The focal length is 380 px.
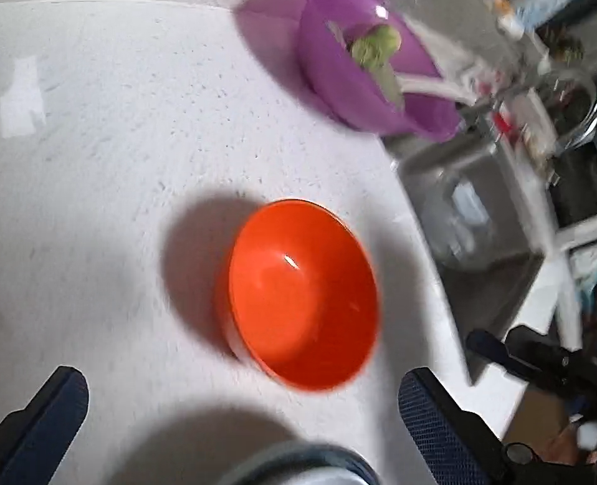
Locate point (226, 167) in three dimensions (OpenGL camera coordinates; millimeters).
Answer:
(-51, 54, -268)

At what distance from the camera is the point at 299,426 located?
0.772 feet

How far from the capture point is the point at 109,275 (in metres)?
0.191

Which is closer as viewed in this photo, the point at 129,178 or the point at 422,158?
the point at 129,178

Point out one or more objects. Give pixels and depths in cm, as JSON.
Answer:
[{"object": "steel sink", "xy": [473, 211], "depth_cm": 115.6}, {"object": "orange bowl", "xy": [302, 293], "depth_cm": 27.2}, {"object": "white speckled counter", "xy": [5, 211], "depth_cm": 16.3}, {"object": "purple bowl", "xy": [347, 86], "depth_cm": 33.6}]

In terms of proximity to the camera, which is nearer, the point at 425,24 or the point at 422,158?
the point at 425,24

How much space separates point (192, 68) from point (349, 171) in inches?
6.77

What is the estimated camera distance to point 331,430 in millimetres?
250

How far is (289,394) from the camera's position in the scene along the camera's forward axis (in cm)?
23.8

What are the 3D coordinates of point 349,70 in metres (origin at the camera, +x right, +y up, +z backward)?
(0.049, 0.155, -0.322)

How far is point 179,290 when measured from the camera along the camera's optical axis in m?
0.215

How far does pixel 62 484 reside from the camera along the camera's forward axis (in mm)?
136

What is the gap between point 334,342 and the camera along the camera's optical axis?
261mm

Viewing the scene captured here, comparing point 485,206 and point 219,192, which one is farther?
point 485,206

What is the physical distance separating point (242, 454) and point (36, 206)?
0.189 meters

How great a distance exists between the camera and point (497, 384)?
0.477 m

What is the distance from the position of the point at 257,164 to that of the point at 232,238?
0.068 meters

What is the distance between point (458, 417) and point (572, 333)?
1.384 m
